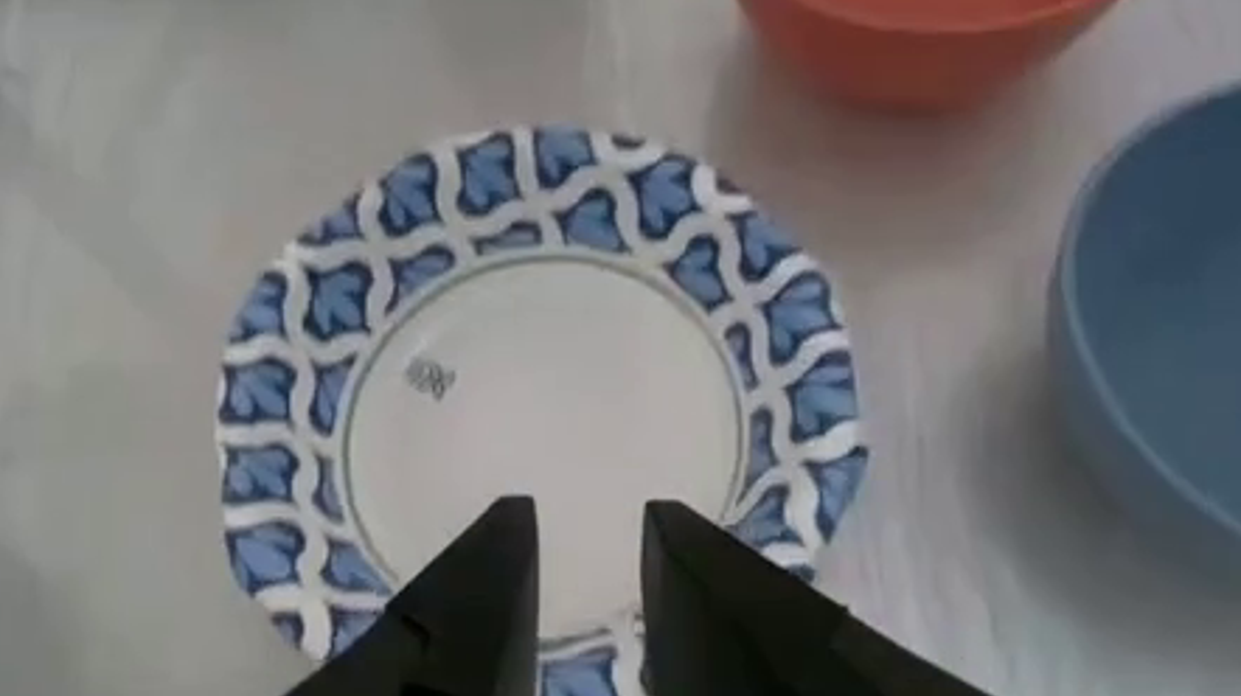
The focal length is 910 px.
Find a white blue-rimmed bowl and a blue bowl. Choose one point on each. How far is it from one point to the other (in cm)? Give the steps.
White blue-rimmed bowl: pixel (540, 326), depth ≈ 30.8 cm
Blue bowl: pixel (1222, 268), depth ≈ 27.7 cm
Difference across the image ≈ 21.0 cm
Depth difference = 30.8 - 27.7 = 3.1 cm
Distance = √(difference across the image² + depth difference²) = √(21.0² + 3.1²) = 21.2 cm
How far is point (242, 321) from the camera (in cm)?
28.0
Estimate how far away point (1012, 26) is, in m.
0.27
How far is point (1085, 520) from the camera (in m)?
0.28
